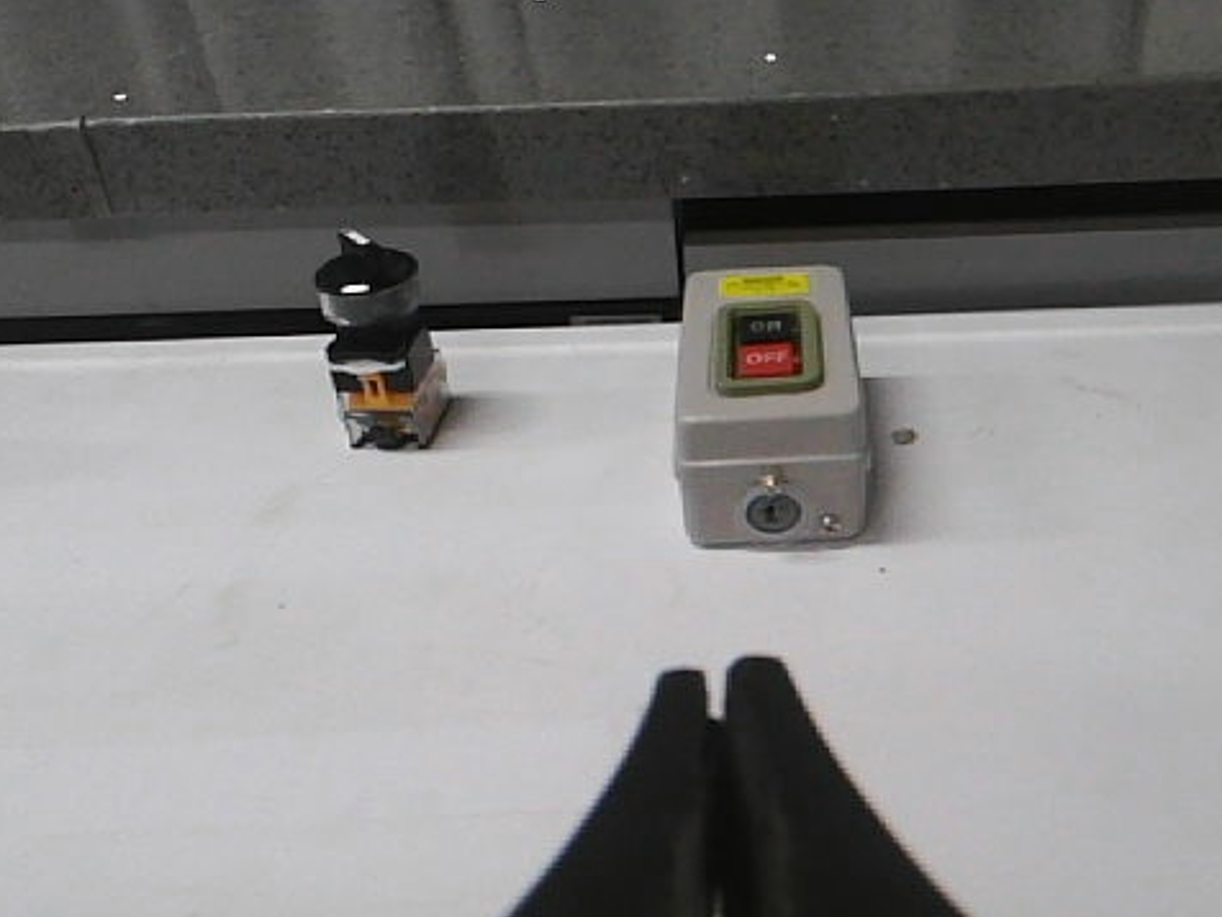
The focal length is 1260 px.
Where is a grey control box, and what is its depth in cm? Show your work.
Pixel: (768, 391)
Endpoints: (676, 409), (864, 403)
Apparent size = √((864 - 676)² + (409 - 403)²) = 188 px
Real size ≈ 5.5 cm
Depth = focal length × real size / apparent size = 1260 × 5.5 / 188 = 36.9 cm
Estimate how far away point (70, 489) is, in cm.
44.6
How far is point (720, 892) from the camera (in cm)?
8.9
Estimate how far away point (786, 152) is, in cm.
47.4
